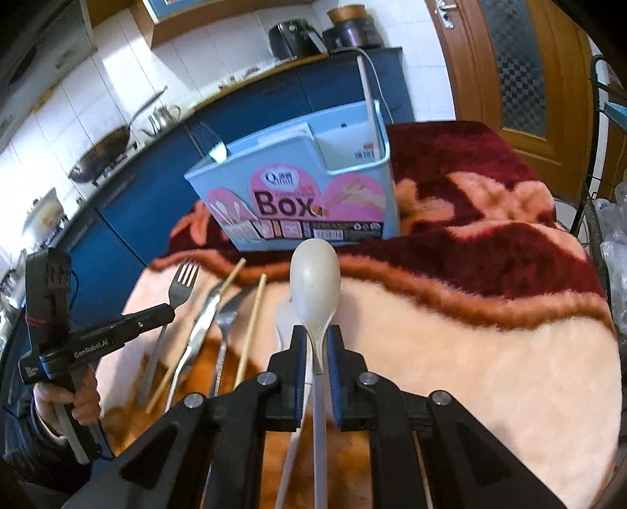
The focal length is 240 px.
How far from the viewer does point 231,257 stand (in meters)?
0.262

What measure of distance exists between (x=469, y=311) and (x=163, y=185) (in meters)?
0.803

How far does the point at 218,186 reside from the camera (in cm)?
19.6

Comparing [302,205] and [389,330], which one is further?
[302,205]

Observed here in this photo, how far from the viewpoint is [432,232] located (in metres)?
0.180

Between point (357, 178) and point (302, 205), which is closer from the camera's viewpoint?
point (357, 178)

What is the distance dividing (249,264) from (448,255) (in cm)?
18.5

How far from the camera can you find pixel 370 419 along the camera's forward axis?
6.5 cm

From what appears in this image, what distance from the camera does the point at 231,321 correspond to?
0.584 ft

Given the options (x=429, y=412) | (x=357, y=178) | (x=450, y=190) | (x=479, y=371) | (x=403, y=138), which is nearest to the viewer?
(x=429, y=412)

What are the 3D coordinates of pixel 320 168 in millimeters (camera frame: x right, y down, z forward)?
(4, -74, 161)

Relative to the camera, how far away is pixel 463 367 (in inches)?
4.34

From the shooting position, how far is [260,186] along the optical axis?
184 millimetres

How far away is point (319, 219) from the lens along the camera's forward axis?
7.82 inches

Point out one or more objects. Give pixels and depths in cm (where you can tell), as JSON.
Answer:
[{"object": "chopstick", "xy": [367, 94], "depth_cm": 14.4}, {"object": "beige plastic spoon", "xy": [314, 274], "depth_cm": 13.1}, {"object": "wooden door", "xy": [521, 63]}]

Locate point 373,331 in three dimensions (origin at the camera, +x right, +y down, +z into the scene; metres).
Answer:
(0.038, 0.038, 0.148)

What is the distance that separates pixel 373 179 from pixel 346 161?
0.060 meters

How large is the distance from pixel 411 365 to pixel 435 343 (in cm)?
2.0
